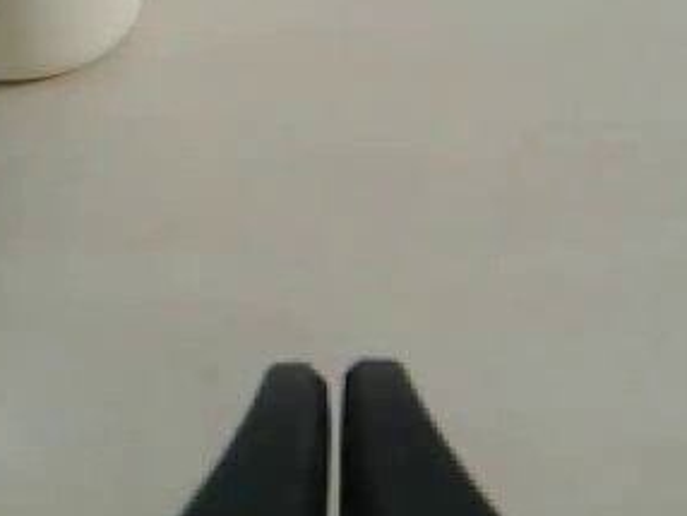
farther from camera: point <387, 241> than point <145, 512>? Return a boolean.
true
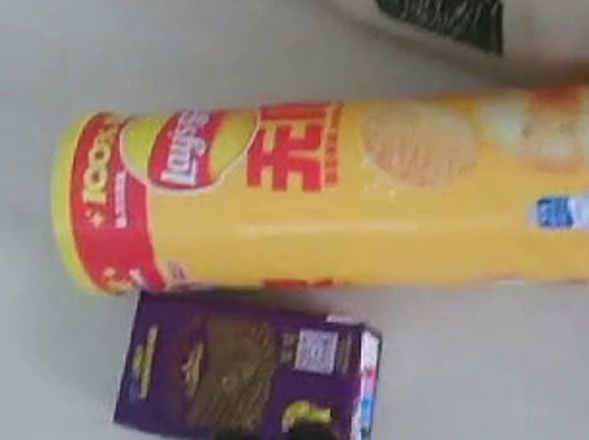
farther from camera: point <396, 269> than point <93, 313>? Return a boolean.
false
